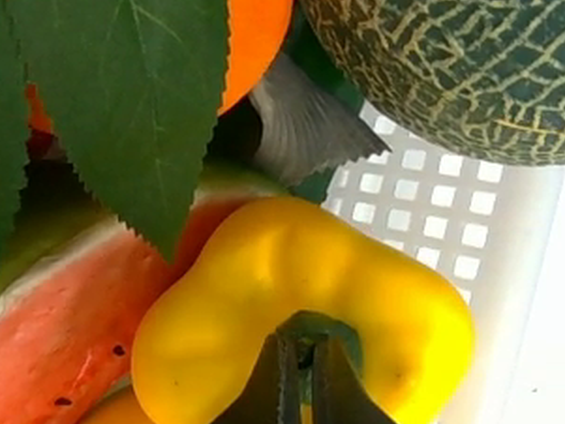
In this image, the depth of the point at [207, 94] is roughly one hundred thirty-four millimetres.
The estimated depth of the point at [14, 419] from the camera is one hundred eighty-eight millimetres.
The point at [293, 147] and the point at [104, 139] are ninety-nine millimetres apart.
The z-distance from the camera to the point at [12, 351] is one hundred seventy-three millimetres.
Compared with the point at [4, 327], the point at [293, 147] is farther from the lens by forty-eight millimetres.
